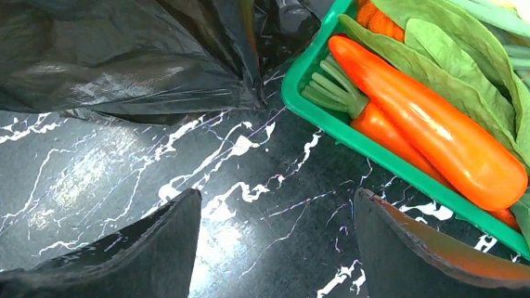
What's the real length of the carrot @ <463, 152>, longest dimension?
~17 cm
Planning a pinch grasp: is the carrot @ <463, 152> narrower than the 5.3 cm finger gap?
yes
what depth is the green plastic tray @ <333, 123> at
~27 cm
